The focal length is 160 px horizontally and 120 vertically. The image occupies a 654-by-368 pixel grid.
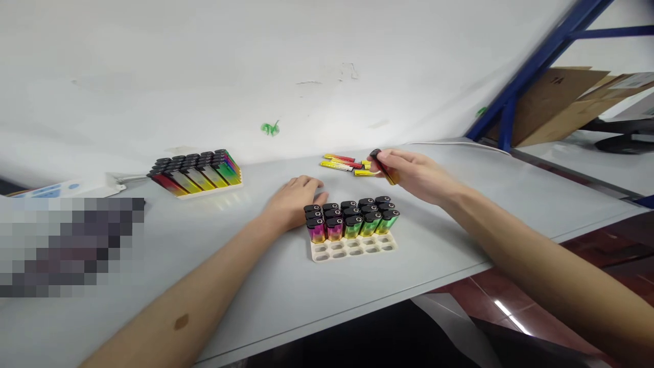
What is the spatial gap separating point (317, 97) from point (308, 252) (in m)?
0.374

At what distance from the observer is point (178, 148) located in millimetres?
343

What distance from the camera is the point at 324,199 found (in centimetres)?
29.4

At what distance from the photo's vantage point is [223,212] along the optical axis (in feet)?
1.039

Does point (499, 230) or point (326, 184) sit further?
point (326, 184)

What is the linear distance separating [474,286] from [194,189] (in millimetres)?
1230

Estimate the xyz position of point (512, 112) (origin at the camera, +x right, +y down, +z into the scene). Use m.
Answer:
(0.503, -0.265, 0.450)

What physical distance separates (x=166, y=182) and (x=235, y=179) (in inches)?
4.00

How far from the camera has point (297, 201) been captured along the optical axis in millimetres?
250

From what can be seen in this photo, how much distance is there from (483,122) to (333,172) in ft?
1.732

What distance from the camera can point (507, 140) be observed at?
0.481 metres

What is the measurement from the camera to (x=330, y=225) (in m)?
0.184

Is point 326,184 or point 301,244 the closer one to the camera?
point 301,244

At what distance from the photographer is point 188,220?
0.283 meters

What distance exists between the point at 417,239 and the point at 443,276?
6.1 cm

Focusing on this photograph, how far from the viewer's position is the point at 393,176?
252 mm

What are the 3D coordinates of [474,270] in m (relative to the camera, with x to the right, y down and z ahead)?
(0.190, 0.150, 0.216)

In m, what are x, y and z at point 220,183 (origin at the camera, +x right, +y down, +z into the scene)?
(-0.213, -0.002, 0.317)

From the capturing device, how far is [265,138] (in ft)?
1.233

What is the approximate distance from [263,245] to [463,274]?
0.870ft
